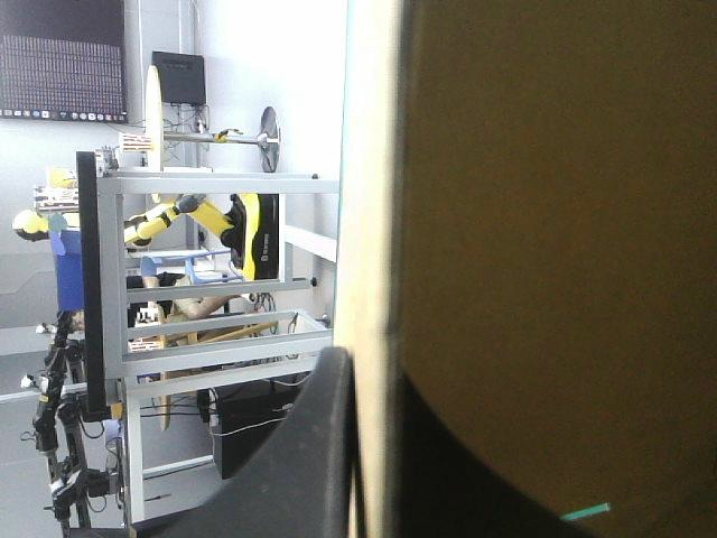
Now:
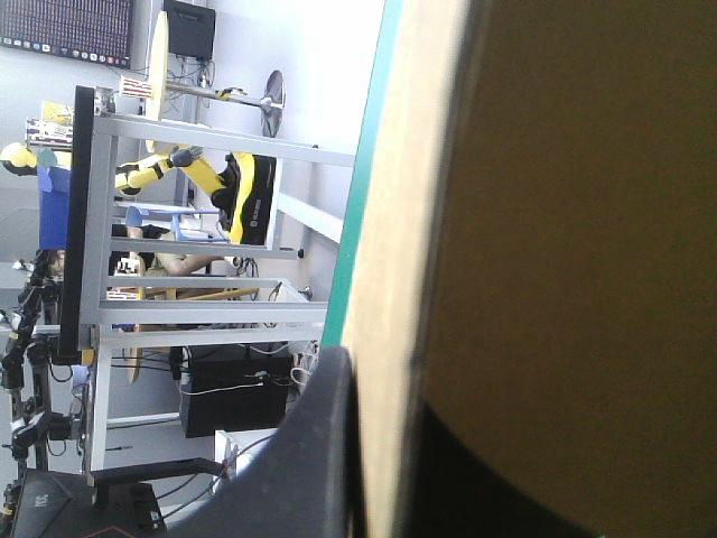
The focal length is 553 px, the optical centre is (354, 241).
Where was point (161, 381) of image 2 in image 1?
[193, 426]
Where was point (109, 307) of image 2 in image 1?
[132, 359]
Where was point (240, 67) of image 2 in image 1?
[233, 108]
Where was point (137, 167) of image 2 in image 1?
[145, 218]
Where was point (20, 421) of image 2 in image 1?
[59, 482]
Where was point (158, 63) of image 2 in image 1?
[154, 115]
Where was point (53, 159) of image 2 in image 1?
[63, 223]
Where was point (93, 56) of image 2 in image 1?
[91, 116]
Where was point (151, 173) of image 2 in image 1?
[160, 222]
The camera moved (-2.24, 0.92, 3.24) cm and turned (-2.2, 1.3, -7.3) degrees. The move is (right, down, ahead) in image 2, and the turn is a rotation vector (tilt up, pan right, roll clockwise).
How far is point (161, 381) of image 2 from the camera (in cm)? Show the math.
In image 1: (193, 426)
Lens distortion: small
Without the rotation = (193, 426) rotated by (2.2, -1.3, 7.3) degrees = (160, 381)
Shift in x = 160 - 161 = -1 px, too small to triangulate
Depth by eye: about 355.3 cm
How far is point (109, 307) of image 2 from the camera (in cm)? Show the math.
In image 1: (132, 359)
Lens distortion: small
Without the rotation = (132, 359) rotated by (2.2, -1.3, 7.3) degrees = (107, 308)
Shift in x = 107 - 109 = -2 px, too small to triangulate
Depth by eye: about 185.1 cm
